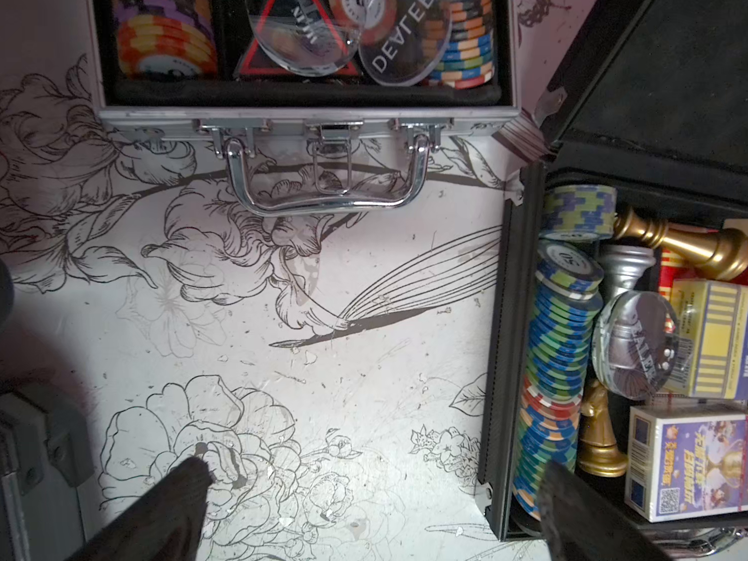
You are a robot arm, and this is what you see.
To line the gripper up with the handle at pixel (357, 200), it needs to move 0.9 cm left.
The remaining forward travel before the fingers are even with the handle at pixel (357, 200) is 12.6 cm.
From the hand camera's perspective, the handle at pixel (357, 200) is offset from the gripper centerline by 4.4 cm up.
